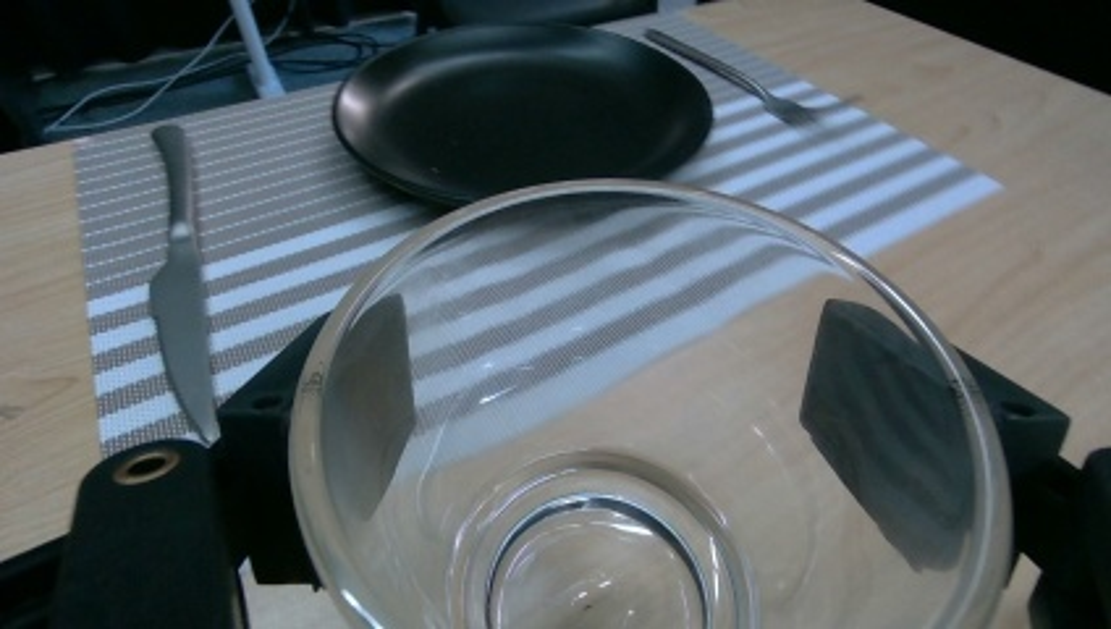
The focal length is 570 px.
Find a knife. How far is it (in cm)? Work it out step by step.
Location: (179, 313)
Edge pixels: (151, 287), (200, 282)
Apparent span = sqrt((200 - 151)^2 + (287 - 282)^2) = 49 px
True span ≈ 2.1 cm
Distance = focal length * true span / apparent span = 570 * 2.1 / 49 = 24.4 cm
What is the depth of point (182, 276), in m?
0.25
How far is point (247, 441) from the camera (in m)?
0.07
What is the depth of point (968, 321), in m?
0.25
